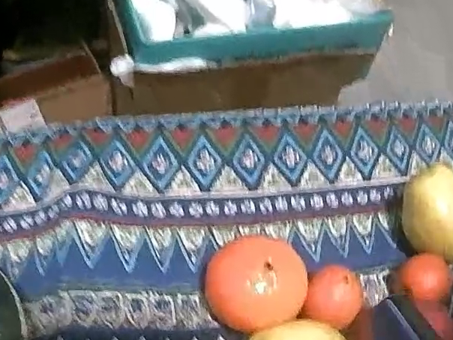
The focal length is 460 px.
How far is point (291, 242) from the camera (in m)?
0.348
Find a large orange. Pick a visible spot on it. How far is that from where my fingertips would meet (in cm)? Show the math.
Where the fingertips would meet: at (179, 283), depth: about 13.1 cm
Large orange: at (256, 281), depth: about 27.1 cm
Forward = object depth - fingertip depth = 27.1 - 13.1 = 14.0 cm
Right of the fingertips: about 4.6 cm
Down from the fingertips: about 3.7 cm
Total distance = sqrt(forward^2 + right^2 + down^2) = sqrt(14.0^2 + 4.6^2 + 3.7^2) = 15.2 cm
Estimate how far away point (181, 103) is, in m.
0.589
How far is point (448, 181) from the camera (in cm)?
31.1
